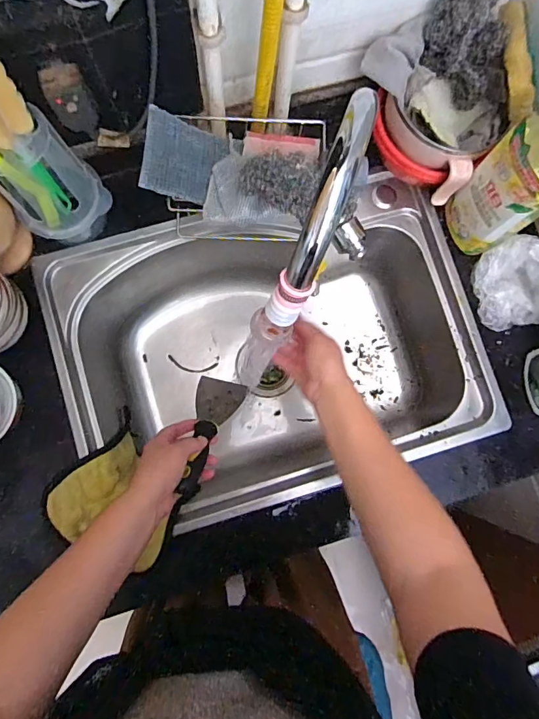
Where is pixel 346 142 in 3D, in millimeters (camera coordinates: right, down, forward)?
(55, -154, 320)

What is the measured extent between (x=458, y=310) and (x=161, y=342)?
50.5cm

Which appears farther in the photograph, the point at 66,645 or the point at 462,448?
the point at 462,448

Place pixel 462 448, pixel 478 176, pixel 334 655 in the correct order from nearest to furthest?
pixel 334 655
pixel 478 176
pixel 462 448

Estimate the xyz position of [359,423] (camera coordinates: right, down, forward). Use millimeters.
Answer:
(89, 64, 453)

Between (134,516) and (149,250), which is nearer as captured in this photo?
(134,516)

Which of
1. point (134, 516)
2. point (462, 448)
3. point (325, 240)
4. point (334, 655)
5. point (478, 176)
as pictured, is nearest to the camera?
point (325, 240)

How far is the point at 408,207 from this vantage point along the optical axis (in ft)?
2.193

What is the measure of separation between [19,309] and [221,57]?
388mm

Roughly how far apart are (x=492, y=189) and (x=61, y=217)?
0.538m

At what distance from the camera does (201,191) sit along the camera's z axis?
517 mm

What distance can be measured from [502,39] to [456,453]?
0.513m

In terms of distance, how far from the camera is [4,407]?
1.756 feet

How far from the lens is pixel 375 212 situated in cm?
69.3

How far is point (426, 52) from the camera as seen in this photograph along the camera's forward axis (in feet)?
1.863

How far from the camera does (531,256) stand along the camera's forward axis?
0.623 m

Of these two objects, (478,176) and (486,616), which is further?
(478,176)

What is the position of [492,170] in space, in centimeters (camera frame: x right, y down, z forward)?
(26.7, -22.7, 54.2)

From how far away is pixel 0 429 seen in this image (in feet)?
1.747

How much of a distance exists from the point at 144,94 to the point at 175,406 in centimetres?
48.5

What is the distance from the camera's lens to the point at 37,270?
0.629 meters

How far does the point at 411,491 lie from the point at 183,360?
0.516 m

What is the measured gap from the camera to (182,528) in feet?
1.962
